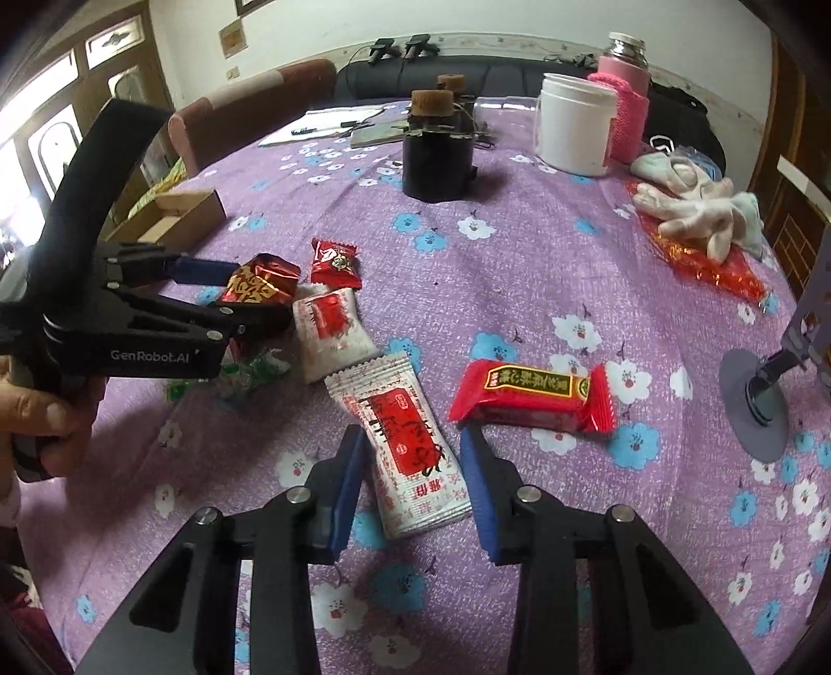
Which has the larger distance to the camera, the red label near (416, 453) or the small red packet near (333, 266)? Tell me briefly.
The small red packet, by depth.
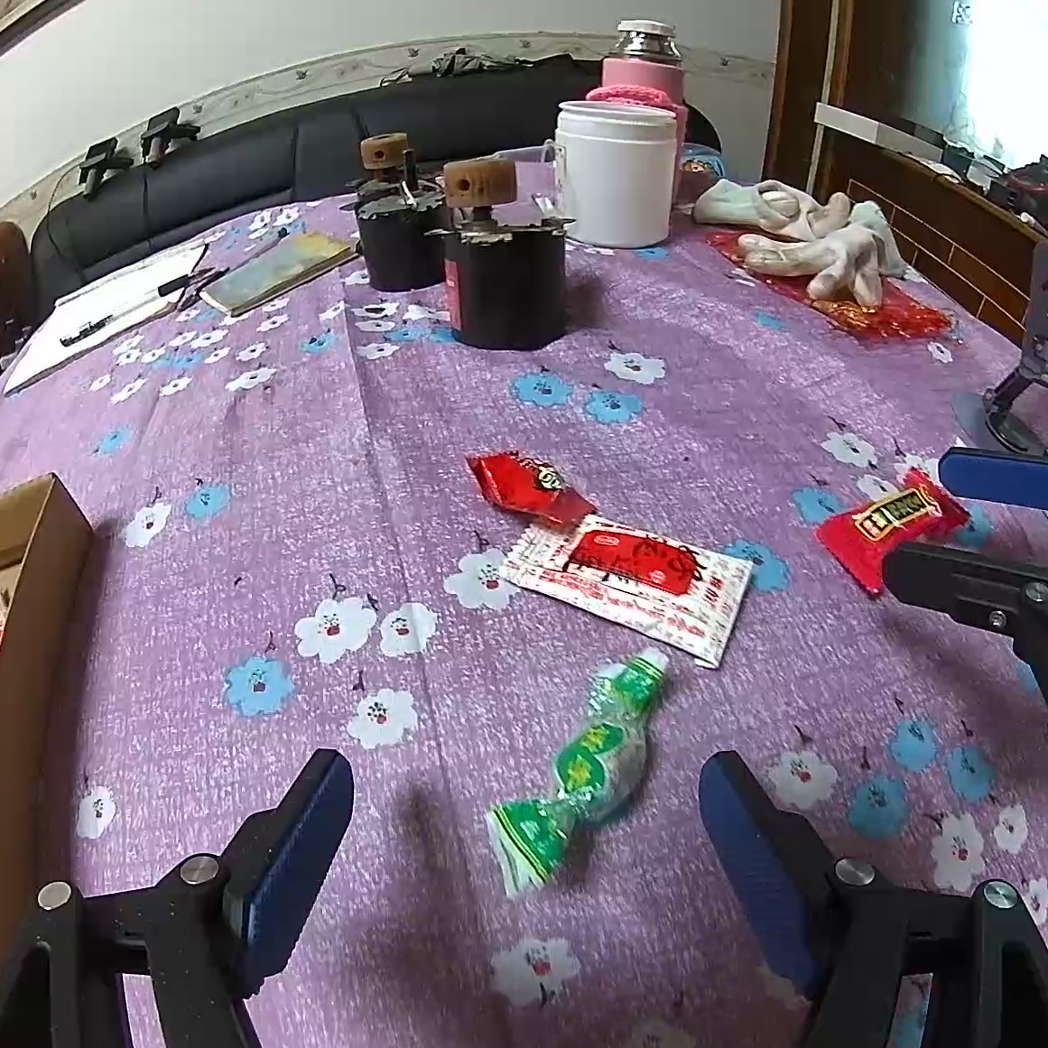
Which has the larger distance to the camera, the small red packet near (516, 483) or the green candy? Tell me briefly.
The small red packet, by depth.
